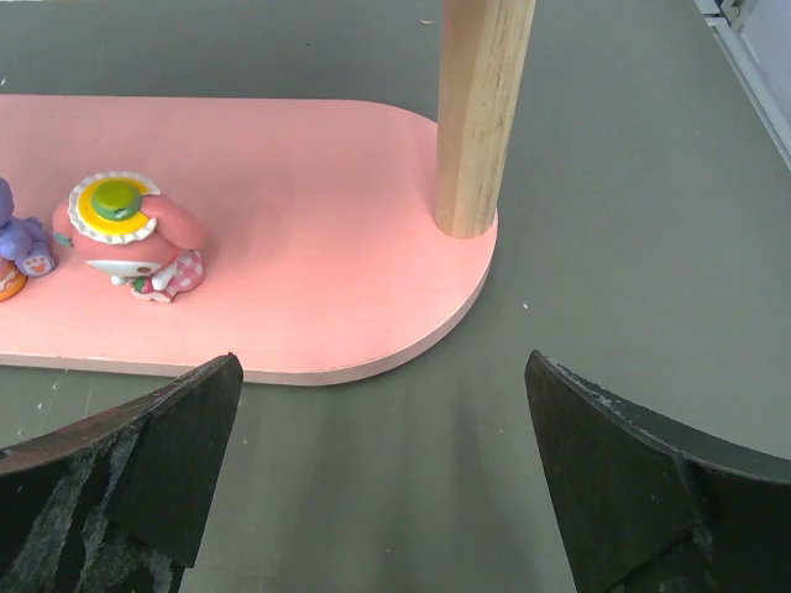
Would you say the pink figurine at pixel 130,234 is left or right of the gripper? left
Question for the scene: gripper goes 0.045 m ahead in its facing direction — is the wooden post at pixel 485,31 still beyond it? yes
Am I, at my fingertips, closer than 0.4 m to the purple-blue bunny at pixel 22,237? yes
What's the depth to the pink figurine at pixel 130,234? In m, please. Leave out the unit. 0.180
